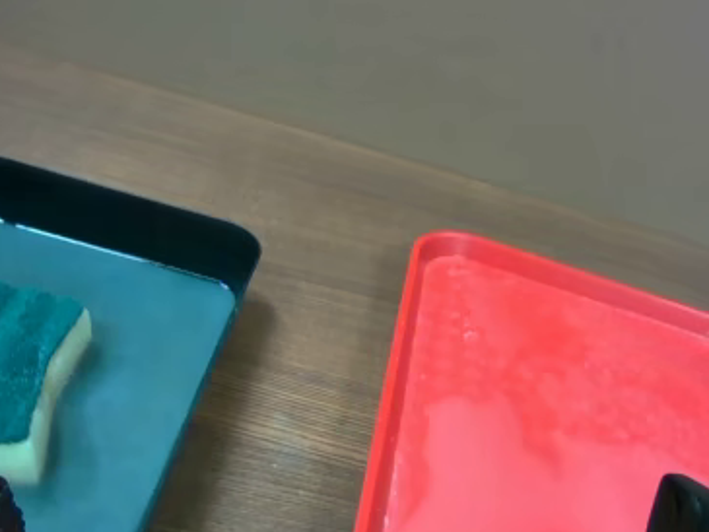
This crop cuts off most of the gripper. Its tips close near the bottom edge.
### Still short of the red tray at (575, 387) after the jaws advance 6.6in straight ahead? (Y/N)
Y

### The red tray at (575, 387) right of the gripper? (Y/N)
Y

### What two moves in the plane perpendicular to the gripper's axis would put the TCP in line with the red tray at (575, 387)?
right: 5.9in, then down: 6.2in

